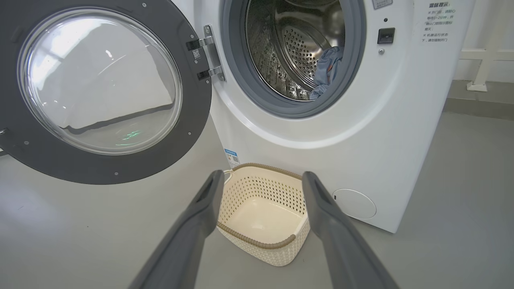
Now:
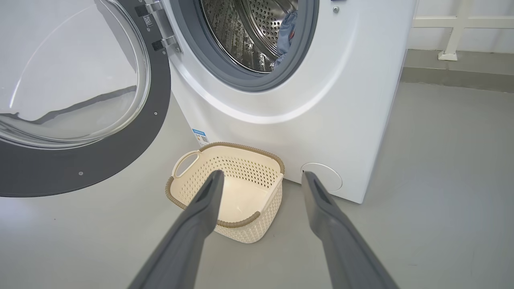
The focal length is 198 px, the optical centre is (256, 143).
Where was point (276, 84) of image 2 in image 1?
[314, 113]
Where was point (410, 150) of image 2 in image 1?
[443, 181]
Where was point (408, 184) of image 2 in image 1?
[442, 215]
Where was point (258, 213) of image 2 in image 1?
[293, 236]
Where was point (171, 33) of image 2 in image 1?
[218, 64]
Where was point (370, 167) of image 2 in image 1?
[407, 197]
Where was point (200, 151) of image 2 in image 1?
[233, 170]
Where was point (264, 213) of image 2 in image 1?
[298, 236]
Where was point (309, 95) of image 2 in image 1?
[347, 124]
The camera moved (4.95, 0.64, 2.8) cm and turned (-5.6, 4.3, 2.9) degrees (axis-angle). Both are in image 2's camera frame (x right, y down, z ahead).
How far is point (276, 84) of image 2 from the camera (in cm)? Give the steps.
Match in image 1: (314, 113)
Lens distortion: small
Corrected for the turn = (314, 113) rotated by (5.6, -4.3, -2.9) degrees = (297, 91)
Shift in x = 297 - 276 = 21 px
Pixels from centre = 297 - 256 = 41 px
Depth = (focal length * move right - pixels from centre * move ahead) / shift = (198 * 4.95 - 41 * 2.8) / 21 = (980.1 - 114.8) / 21 = 865.3 / 21 = 41.2 cm
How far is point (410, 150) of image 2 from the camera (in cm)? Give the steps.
Match in image 1: (443, 181)
Lens distortion: too large to triangulate
Depth ≈ 59.7 cm
